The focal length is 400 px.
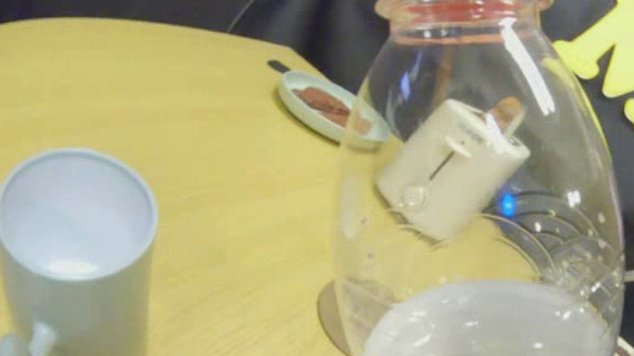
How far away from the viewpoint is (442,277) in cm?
6.9

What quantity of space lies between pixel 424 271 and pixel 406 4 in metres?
0.065

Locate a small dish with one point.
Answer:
(324, 107)

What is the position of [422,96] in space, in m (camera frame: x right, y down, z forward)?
(0.019, -0.018, 0.074)

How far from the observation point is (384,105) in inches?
3.16

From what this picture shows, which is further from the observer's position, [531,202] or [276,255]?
[276,255]

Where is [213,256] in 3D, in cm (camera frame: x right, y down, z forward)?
(-8.7, 6.5, 31.3)

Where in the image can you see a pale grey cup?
(72, 266)

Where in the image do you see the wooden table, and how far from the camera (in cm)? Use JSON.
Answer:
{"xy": [213, 199], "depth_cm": 38.6}

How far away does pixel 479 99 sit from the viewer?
0.069 meters

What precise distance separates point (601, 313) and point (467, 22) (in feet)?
0.254

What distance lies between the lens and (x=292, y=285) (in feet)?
1.030

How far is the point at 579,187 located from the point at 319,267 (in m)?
0.298

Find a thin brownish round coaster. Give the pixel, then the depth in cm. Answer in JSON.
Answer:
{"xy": [331, 318], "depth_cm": 29.4}

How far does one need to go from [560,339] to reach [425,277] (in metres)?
0.032

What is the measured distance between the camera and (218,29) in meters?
1.114

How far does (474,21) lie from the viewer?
73 millimetres

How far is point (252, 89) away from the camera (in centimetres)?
68.4

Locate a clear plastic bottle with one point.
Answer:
(481,162)

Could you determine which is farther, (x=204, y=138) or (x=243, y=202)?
(x=204, y=138)

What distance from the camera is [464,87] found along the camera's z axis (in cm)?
7.0

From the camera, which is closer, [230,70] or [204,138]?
[204,138]
